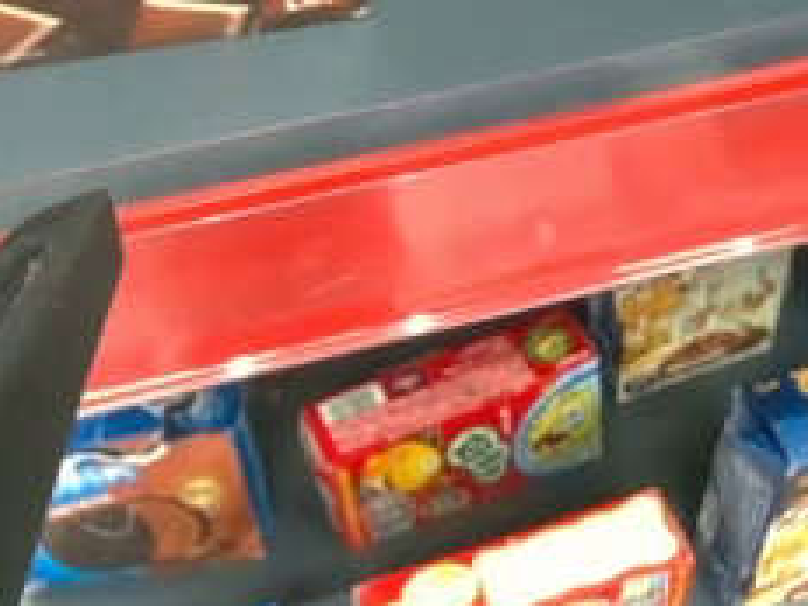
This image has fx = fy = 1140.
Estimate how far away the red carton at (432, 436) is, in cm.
60.5
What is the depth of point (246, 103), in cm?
25.8
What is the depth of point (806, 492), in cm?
51.4
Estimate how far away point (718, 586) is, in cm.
60.4
